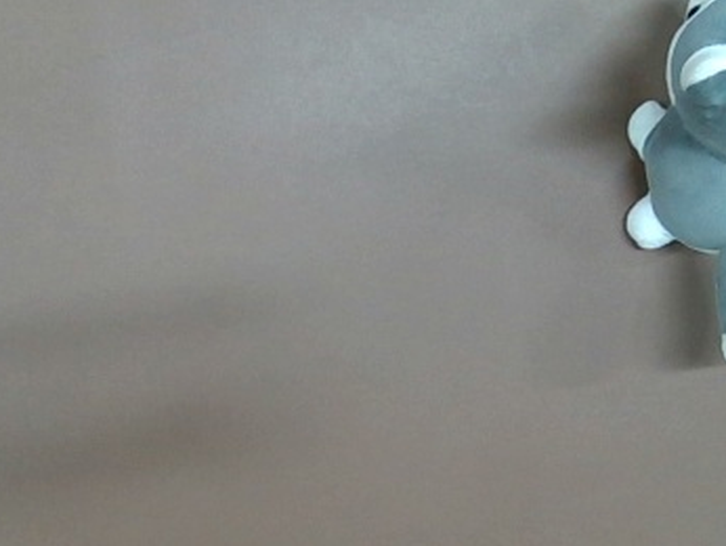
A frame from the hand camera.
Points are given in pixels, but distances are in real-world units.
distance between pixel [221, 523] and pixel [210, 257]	225 millimeters
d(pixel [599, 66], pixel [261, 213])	281 millimeters
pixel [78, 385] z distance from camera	636 millimeters
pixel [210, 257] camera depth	635 millimeters
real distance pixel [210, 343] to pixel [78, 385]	113 millimeters
